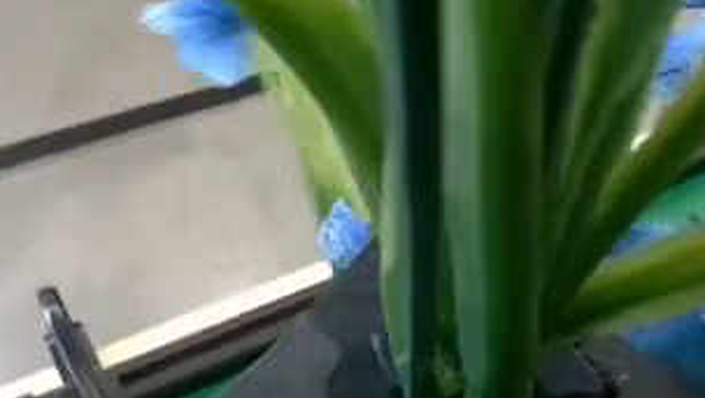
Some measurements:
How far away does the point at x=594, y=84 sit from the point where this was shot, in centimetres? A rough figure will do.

7 centimetres

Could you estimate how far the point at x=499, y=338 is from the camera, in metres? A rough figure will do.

0.07 metres

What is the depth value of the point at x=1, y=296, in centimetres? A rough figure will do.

137 centimetres

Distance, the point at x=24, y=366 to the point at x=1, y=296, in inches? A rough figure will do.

6 inches

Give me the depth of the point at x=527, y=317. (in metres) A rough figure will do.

0.08 metres

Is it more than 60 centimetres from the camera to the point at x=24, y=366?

yes

